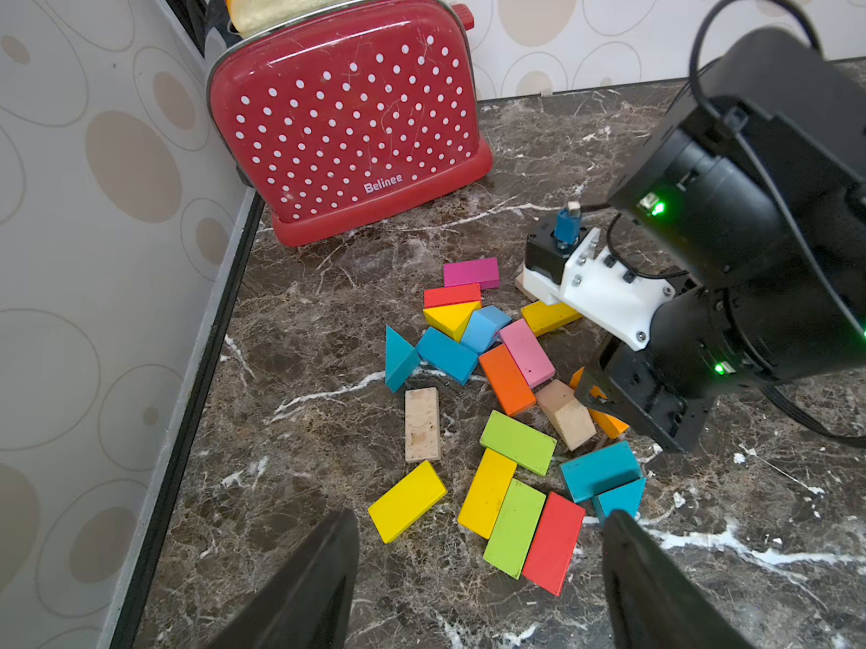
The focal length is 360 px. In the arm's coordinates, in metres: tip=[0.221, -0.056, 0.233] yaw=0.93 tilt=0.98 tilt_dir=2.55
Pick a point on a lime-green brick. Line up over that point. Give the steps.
Lime-green brick: at (513, 528)
Where the gripper would land: (497, 535)
Gap right in the picture ≈ 0.013 m
Gap up in the picture ≈ 0.005 m
Picture right, in the arm's axes = (cos(yaw), sin(yaw)) = (cos(0.93), sin(0.93)) = (0.598, 0.802)
Picture up, in the arm's axes = (-sin(yaw), cos(yaw)) = (-0.802, 0.598)
Move = gap right · picture right + gap up · picture up = 0.013 · (0.598, 0.802) + 0.005 · (-0.802, 0.598) = (0.004, 0.013) m
Goal = tip + move = (0.221, -0.056) + (0.004, 0.013) = (0.225, -0.043) m
Distance to move = √(0.004² + 0.013²) = 0.014 m
Already lined up (within 0.02 m)? 0.014 < 0.02, so yes
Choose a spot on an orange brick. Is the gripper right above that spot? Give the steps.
Orange brick: at (507, 379)
Where the gripper would land: (497, 535)
Gap right in the picture ≈ 0.014 m
Gap up in the picture ≈ 0.119 m
Picture right, in the arm's axes = (cos(yaw), sin(yaw)) = (cos(0.93), sin(0.93)) = (0.598, 0.802)
Picture up, in the arm's axes = (-sin(yaw), cos(yaw)) = (-0.802, 0.598)
Move = gap right · picture right + gap up · picture up = 0.014 · (0.598, 0.802) + 0.119 · (-0.802, 0.598) = (-0.087, 0.082) m
Goal = tip + move = (0.221, -0.056) + (-0.087, 0.082) = (0.134, 0.026) m
Distance to move = √((-0.087)² + 0.082²) = 0.120 m
Lined up (within 0.02 m)? 0.120 ≥ 0.02, so no
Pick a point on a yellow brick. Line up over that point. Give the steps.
Yellow brick: at (485, 491)
Where the gripper would land: (497, 535)
Gap right in the picture ≈ -0.009 m
Gap up in the picture ≈ 0.030 m
Picture right, in the arm's axes = (cos(yaw), sin(yaw)) = (cos(0.93), sin(0.93)) = (0.598, 0.802)
Picture up, in the arm's axes = (-sin(yaw), cos(yaw)) = (-0.802, 0.598)
Move = gap right · picture right + gap up · picture up = -0.009 · (0.598, 0.802) + 0.030 · (-0.802, 0.598) = (-0.029, 0.011) m
Goal = tip + move = (0.221, -0.056) + (-0.029, 0.011) = (0.192, -0.045) m
Distance to move = √((-0.029)² + 0.011²) = 0.031 m
Already lined up (within 0.02 m)? 0.031 ≥ 0.02, so no
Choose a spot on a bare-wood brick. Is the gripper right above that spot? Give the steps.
Bare-wood brick: at (421, 423)
Where the gripper would land: (497, 535)
Gap right in the picture ≈ -0.064 m
Gap up in the picture ≈ 0.083 m
Picture right, in the arm's axes = (cos(yaw), sin(yaw)) = (cos(0.93), sin(0.93)) = (0.598, 0.802)
Picture up, in the arm's axes = (-sin(yaw), cos(yaw)) = (-0.802, 0.598)
Move = gap right · picture right + gap up · picture up = -0.064 · (0.598, 0.802) + 0.083 · (-0.802, 0.598) = (-0.105, -0.002) m
Goal = tip + move = (0.221, -0.056) + (-0.105, -0.002) = (0.116, -0.058) m
Distance to move = √((-0.105)² + (-0.002)²) = 0.105 m
Lined up (within 0.02 m)? 0.105 ≥ 0.02, so no
